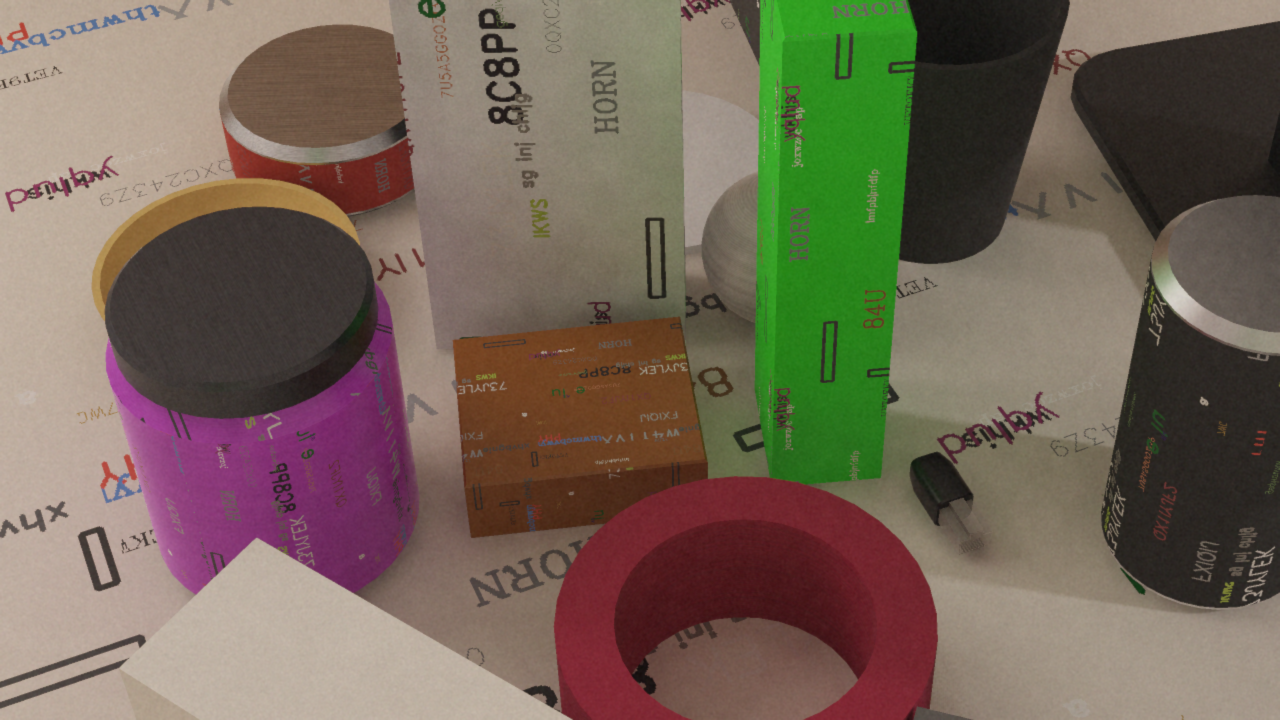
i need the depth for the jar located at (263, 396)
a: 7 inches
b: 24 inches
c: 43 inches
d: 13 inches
b: 24 inches

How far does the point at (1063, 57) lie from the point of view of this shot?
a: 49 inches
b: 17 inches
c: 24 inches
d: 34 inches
d: 34 inches

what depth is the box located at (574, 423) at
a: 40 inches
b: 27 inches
b: 27 inches

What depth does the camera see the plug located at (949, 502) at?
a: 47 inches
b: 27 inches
b: 27 inches

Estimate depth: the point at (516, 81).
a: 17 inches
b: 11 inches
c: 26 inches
c: 26 inches

